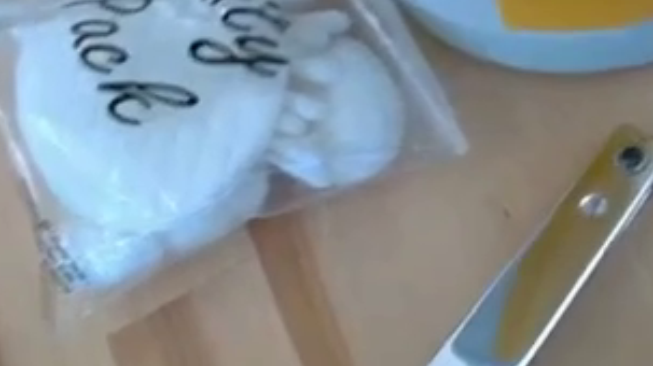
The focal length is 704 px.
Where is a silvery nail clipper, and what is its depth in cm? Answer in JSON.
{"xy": [520, 345], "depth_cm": 12.9}
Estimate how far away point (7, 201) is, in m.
0.18
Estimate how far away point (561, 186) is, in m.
0.14
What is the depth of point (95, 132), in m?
0.14
